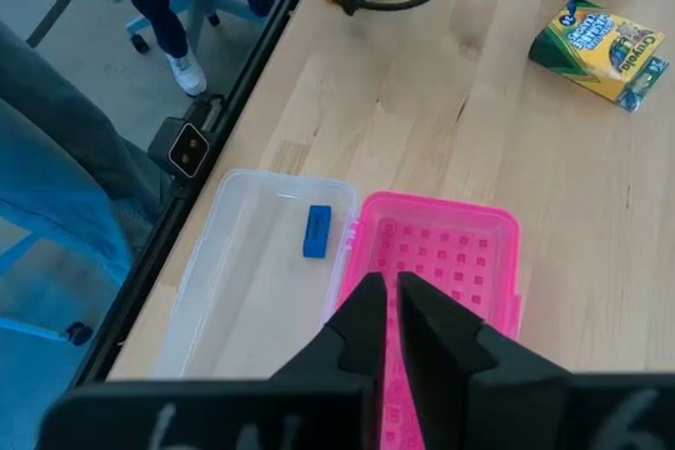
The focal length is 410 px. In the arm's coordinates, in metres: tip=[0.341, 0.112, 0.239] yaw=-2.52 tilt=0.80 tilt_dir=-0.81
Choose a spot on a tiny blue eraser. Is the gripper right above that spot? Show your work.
Tiny blue eraser: at (319, 224)
Spot straight below the gripper: (408, 369)
Gap right in the image ≈ -0.075 m
Gap up in the image ≈ 0.129 m
Image right, in the arm's axes = (cos(yaw), sin(yaw)) = (cos(-2.52), sin(-2.52)) = (-0.813, -0.582)
Image up, in the arm's axes = (-sin(yaw), cos(yaw)) = (0.582, -0.813)
Move = gap right × image right + gap up × image up = -0.075 × (-0.813, -0.582) + 0.129 × (0.582, -0.813) = (0.136, -0.061) m
Goal = tip + move = (0.341, 0.112) + (0.136, -0.061) = (0.477, 0.051) m
Distance to move = √(0.136² + (-0.061)²) = 0.149 m
Lined up (within 0.02 m)? 0.149 ≥ 0.02, so no
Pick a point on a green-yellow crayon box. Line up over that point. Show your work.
Green-yellow crayon box: at (596, 48)
Spot straight below the gripper: (408, 369)
Gap right in the image ≈ 0.200 m
Gap up in the image ≈ 0.289 m
Image right, in the arm's axes = (cos(yaw), sin(yaw)) = (cos(-2.52), sin(-2.52)) = (-0.813, -0.582)
Image up, in the arm's axes = (-sin(yaw), cos(yaw)) = (0.582, -0.813)
Move = gap right × image right + gap up × image up = 0.200 × (-0.813, -0.582) + 0.289 × (0.582, -0.813) = (0.006, -0.351) m
Goal = tip + move = (0.341, 0.112) + (0.006, -0.351) = (0.347, -0.239) m
Distance to move = √(0.006² + (-0.351)²) = 0.351 m
Lined up to begin with (within 0.02 m)? 0.351 ≥ 0.02, so no
